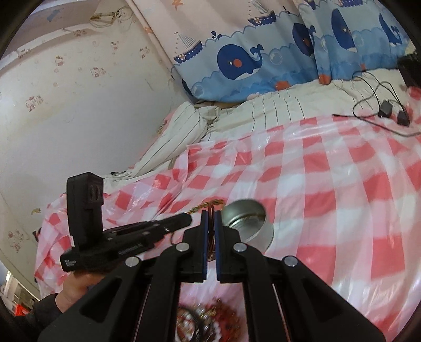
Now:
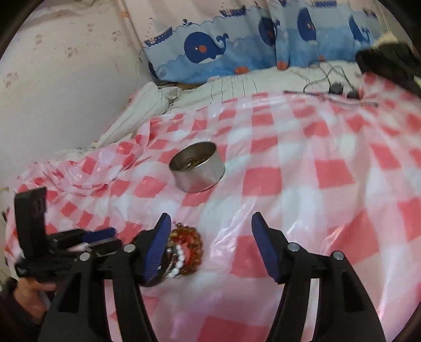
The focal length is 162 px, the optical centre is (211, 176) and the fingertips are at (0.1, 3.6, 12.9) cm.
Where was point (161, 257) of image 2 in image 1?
[197, 333]
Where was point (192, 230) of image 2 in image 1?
[232, 311]
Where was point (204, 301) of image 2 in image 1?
out of view
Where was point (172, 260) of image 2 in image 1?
[209, 337]
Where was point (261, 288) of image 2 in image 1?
out of view
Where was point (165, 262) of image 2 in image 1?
[201, 337]
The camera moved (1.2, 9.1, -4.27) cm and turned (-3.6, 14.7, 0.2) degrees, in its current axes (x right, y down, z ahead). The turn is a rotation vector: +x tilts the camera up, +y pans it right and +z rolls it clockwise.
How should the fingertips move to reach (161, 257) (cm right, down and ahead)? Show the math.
In image 1: (197, 333)
Lens distortion: too large to triangulate
Depth by eye: about 17.7 cm
Right of the camera: about -6.2 cm
Down from the camera: about 10.0 cm
Offset = (right, down, depth) - fingertips = (-6.2, 10.0, 17.7) - (0.1, 3.6, 12.9) = (-6.3, 6.4, 4.8) cm
If I closed now, would that point be between the fingertips? no
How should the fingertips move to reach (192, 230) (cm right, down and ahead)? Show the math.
In image 1: (232, 311)
Lens distortion: too large to triangulate
Depth by eye: about 20.7 cm
Right of the camera: about -2.5 cm
Down from the camera: about 7.2 cm
Offset = (right, down, depth) - fingertips = (-2.5, 7.2, 20.7) - (0.1, 3.6, 12.9) = (-2.6, 3.6, 7.8) cm
If I closed now, would that point be between the fingertips? no
